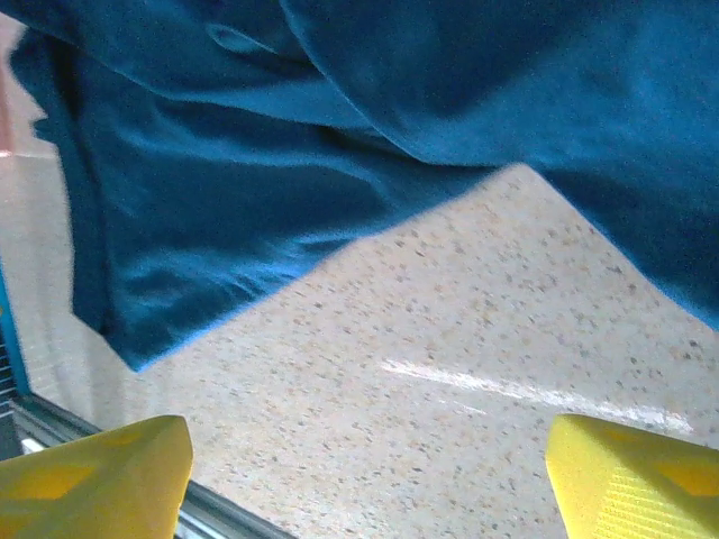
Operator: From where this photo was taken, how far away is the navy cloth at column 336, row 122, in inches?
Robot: Around 8 inches
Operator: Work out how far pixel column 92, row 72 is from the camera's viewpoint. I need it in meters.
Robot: Around 0.35 meters
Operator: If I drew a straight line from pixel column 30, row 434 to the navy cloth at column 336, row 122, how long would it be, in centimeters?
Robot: Around 74 centimeters
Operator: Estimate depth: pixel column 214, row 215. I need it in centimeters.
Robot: Around 30 centimeters
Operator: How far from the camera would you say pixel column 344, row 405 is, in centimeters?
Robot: Around 27 centimeters
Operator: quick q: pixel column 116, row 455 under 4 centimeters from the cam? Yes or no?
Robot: No
